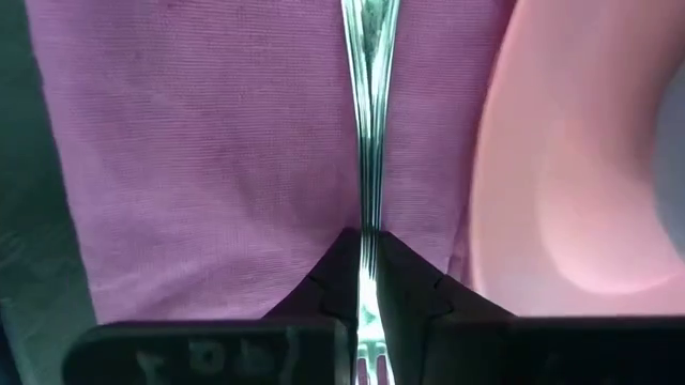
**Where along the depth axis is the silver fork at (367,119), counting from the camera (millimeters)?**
Approx. 92mm

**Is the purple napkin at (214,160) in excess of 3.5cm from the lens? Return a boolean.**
True

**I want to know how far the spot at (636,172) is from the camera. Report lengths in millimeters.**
Approx. 115mm

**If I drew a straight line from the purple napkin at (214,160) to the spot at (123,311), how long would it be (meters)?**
Approx. 0.048m

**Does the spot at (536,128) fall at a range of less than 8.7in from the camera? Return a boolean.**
True

